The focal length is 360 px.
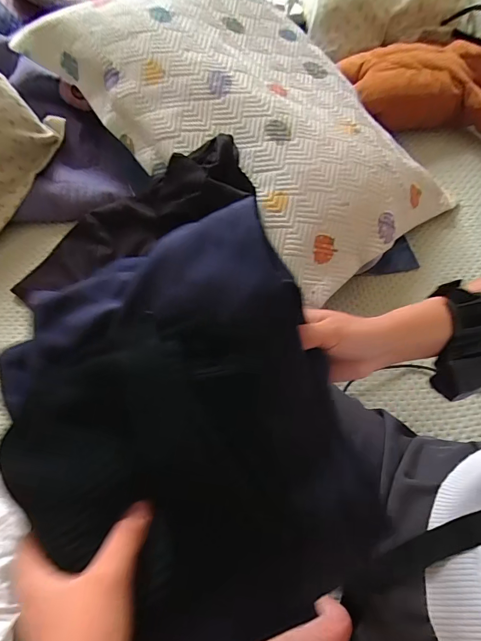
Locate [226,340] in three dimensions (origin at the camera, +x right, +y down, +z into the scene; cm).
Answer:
(-1.0, 2.0, 24.9)

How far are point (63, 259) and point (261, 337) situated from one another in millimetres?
532

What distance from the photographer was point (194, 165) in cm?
55.4

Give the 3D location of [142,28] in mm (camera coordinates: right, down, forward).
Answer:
(-159, -437, 697)

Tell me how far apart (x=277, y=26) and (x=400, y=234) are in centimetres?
46.2

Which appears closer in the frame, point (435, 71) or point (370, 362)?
point (370, 362)

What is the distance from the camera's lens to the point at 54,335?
266 millimetres

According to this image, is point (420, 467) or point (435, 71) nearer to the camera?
point (420, 467)

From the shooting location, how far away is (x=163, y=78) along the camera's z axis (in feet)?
2.205

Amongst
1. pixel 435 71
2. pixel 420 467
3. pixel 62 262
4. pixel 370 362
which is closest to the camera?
pixel 370 362

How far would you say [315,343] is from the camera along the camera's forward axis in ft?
0.947

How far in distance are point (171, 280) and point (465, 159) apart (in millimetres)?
867

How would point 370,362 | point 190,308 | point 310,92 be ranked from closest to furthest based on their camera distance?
point 190,308 < point 370,362 < point 310,92

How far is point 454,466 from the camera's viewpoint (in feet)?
1.291

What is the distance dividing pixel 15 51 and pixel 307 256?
0.678 meters

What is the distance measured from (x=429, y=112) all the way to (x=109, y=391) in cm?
93.1

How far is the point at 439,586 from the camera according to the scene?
0.291 metres

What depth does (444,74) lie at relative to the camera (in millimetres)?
895

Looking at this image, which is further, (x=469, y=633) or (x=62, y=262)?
(x=62, y=262)

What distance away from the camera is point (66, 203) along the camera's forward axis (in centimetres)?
71.2

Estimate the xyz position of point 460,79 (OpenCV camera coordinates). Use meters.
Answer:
(0.451, -0.462, 0.900)

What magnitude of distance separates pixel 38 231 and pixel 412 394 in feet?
2.384

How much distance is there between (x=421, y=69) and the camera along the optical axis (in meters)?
0.880
